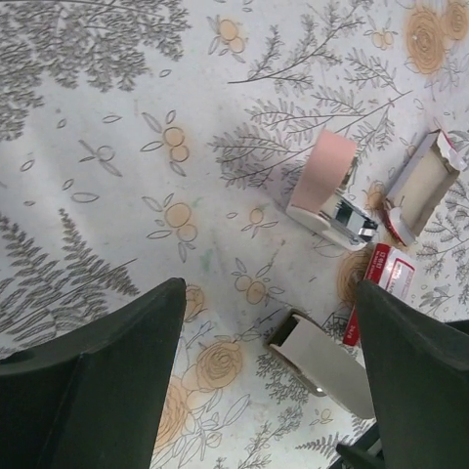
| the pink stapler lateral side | Right |
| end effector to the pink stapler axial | 5 cm |
